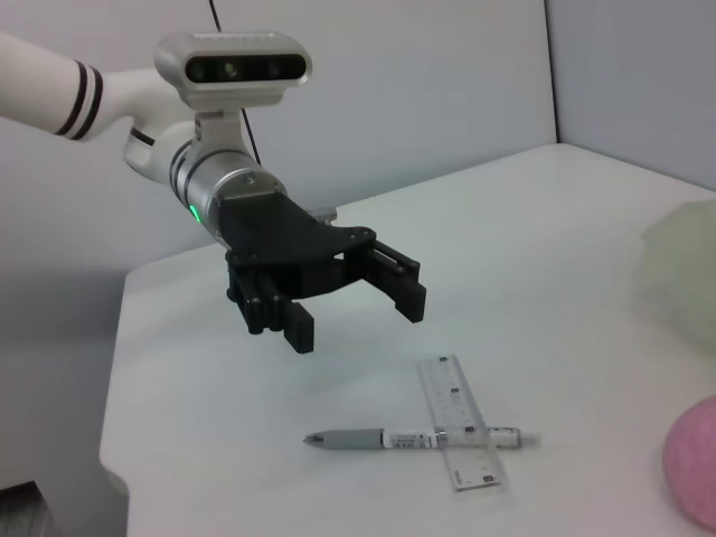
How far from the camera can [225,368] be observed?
0.560 meters

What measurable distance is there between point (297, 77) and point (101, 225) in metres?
0.498

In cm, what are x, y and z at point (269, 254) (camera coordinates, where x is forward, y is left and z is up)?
(35.1, 5.0, 0.8)

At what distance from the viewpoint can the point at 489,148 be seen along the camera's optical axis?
91.8 centimetres

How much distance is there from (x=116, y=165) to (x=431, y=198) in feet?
1.216

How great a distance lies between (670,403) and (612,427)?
41 mm

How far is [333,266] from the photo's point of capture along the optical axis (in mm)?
365

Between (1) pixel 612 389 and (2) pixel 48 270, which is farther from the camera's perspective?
(2) pixel 48 270

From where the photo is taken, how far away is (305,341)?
0.321 metres

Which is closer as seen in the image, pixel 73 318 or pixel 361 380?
pixel 361 380

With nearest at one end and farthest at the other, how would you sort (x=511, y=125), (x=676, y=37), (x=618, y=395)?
(x=618, y=395), (x=676, y=37), (x=511, y=125)

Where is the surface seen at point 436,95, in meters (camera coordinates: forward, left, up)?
(0.875, -0.092, 0.225)

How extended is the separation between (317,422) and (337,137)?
486mm

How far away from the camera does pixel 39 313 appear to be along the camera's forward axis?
31.50 inches

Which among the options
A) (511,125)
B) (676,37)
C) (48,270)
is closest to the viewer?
(676,37)

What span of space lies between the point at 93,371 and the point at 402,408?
20.90 inches

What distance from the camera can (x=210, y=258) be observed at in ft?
2.637

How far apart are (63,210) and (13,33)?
0.632ft

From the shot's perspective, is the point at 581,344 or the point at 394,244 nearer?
the point at 581,344

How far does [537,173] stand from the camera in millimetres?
830

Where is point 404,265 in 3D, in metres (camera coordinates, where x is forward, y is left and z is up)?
(0.367, -0.021, 0.002)

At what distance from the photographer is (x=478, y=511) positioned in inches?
14.29

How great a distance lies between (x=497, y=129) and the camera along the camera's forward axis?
0.911 m
